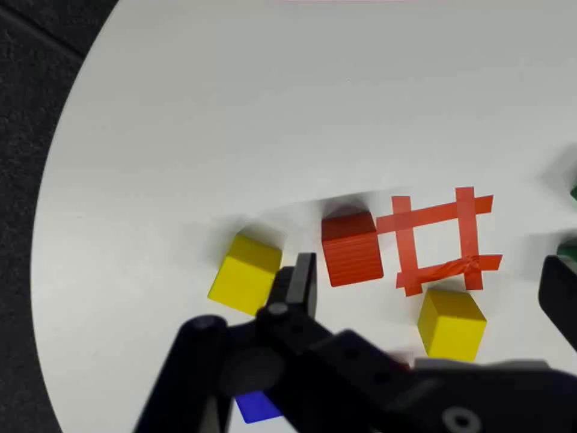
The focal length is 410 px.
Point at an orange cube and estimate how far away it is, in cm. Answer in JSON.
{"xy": [351, 244], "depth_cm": 36.0}
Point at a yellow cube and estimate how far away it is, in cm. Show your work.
Location: (246, 270)
Edges: (232, 309), (260, 241)
Span in the image = √((260 − 232)² + (309 − 241)²) = 74 px
Real span ≈ 6.8 cm
Distance = focal length × real span / span in the image = 410 × 6.8 / 74 = 37.7 cm
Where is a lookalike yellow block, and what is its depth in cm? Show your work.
Location: (453, 321)
Edges: (418, 321), (485, 329)
Span in the image = √((485 − 418)² + (329 − 321)²) = 67 px
Real span ≈ 6.9 cm
Distance = focal length × real span / span in the image = 410 × 6.9 / 67 = 42.2 cm
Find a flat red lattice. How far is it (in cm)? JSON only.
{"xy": [441, 242], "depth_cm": 42.3}
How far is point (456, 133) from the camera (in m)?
0.384
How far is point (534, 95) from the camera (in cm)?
37.6
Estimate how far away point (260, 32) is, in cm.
34.6
